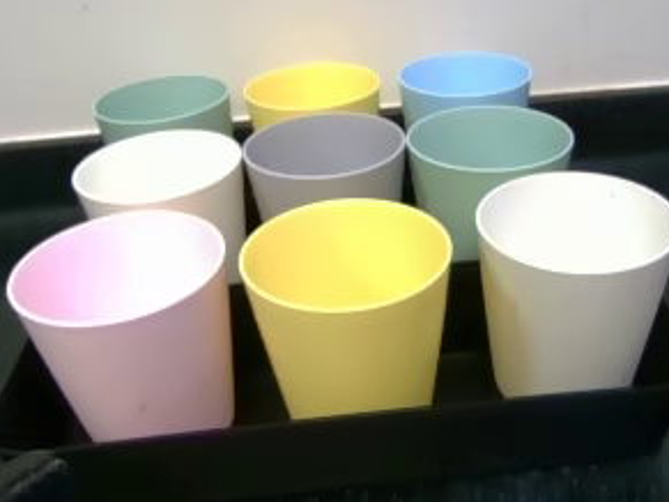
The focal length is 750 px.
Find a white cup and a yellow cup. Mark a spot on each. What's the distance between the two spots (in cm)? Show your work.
White cup: pixel (575, 226), depth ≈ 29.5 cm
Yellow cup: pixel (345, 259), depth ≈ 29.6 cm
Difference across the image ≈ 9.2 cm
Depth difference = 29.6 − 29.5 = 0.1 cm
Distance = √(difference across the image² + depth difference²) = √(9.2² + 0.1²) = 9.2 cm
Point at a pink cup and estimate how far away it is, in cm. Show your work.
Location: (116, 288)
Edges: (109, 217), (135, 436)
Size in the image = √((135 − 109)² + (436 − 217)²) = 221 px
True size ≈ 8.4 cm
Depth = focal length × true size ÷ size in the image = 750 × 8.4 ÷ 221 = 28.5 cm
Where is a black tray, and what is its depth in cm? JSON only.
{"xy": [479, 431], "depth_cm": 27.0}
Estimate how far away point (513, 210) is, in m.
0.292
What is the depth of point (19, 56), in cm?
44.4
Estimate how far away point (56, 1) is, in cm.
43.1
